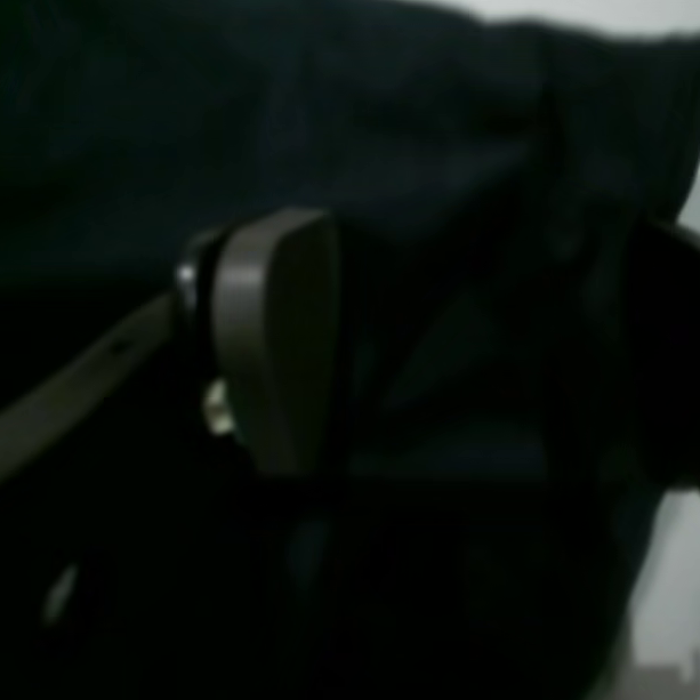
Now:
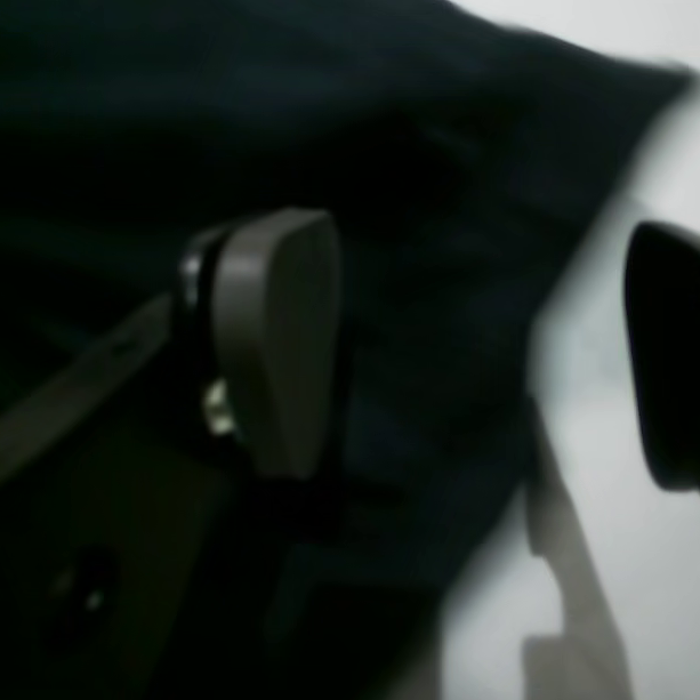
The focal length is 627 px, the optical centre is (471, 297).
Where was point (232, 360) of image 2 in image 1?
on the gripper
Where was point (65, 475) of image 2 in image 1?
on the gripper
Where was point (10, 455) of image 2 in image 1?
on the gripper
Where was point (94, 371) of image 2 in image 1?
on the gripper
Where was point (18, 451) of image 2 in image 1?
on the gripper
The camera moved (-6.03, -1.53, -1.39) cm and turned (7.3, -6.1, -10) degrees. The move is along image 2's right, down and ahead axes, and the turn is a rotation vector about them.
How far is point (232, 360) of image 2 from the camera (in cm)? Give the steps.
Same point in image 1: it moves with the camera, so can't triangulate
Estimated depth ≈ 7.9 cm
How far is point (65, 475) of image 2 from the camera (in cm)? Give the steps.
Same point in image 1: it moves with the camera, so can't triangulate
Estimated depth ≈ 6.1 cm
